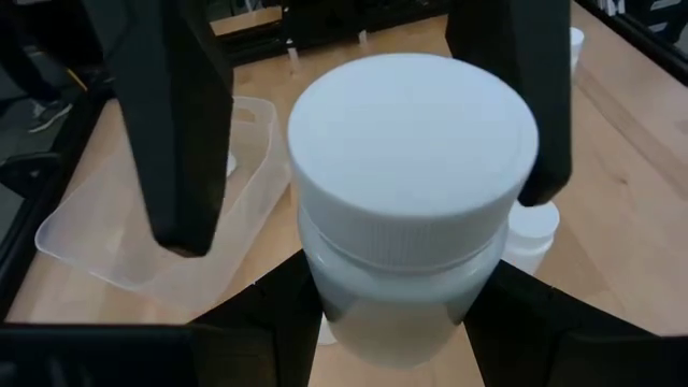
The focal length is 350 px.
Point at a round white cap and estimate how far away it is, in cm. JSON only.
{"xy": [414, 130], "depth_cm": 5.4}
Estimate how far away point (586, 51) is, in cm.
41.6
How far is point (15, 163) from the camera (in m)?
0.429
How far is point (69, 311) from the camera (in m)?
0.325
